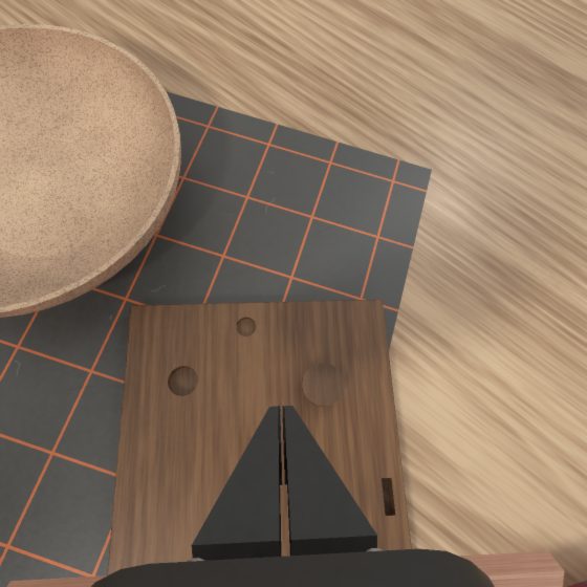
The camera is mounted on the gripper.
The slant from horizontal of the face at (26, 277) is 27°.
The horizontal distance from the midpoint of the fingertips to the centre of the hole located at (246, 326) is 5cm.
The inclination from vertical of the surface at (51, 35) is 6°.
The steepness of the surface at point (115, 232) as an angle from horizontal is 25°.
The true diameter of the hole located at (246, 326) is 1cm.
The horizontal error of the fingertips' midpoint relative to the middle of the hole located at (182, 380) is 5cm.
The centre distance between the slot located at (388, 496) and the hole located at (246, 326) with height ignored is 11cm.
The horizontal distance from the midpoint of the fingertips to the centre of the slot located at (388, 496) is 6cm.
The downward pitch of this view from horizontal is 71°.
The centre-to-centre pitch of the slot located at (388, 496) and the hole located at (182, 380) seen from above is 12cm.
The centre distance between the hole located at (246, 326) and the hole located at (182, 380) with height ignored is 4cm.
